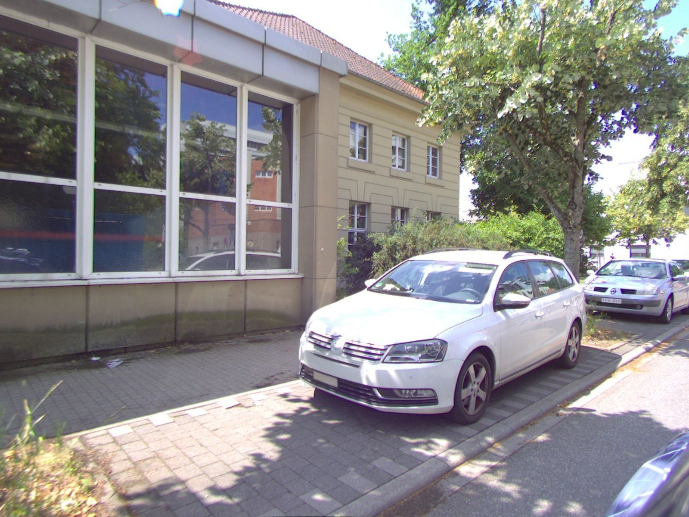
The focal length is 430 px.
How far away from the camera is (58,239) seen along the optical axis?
5.18m

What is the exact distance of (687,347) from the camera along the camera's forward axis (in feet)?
24.4

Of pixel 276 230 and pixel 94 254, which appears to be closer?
pixel 94 254

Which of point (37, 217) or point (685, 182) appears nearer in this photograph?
point (37, 217)

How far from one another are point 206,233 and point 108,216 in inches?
87.2

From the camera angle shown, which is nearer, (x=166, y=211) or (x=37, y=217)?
(x=37, y=217)

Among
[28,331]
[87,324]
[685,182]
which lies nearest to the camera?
[28,331]

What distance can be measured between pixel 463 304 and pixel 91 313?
451cm

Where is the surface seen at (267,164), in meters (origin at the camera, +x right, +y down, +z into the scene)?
(-1.62, -1.90, 8.87)

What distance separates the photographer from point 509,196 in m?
33.2

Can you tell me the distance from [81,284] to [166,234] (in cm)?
133

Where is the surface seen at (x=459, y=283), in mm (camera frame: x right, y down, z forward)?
(1494, 308, 5706)

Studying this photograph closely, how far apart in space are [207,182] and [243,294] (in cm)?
282

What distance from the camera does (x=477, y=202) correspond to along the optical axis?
32427 mm

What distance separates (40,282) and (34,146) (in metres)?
18.0

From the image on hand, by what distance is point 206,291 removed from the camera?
20.9 ft

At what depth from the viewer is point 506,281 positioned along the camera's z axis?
4520mm

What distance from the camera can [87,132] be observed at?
5320mm

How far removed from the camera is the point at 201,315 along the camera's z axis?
249 inches

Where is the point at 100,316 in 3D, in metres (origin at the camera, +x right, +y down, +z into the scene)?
(-3.16, 0.72, 5.33)

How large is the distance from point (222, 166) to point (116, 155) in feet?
35.0

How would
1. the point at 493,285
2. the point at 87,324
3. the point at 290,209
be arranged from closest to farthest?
1. the point at 493,285
2. the point at 87,324
3. the point at 290,209

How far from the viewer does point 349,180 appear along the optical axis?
655 inches
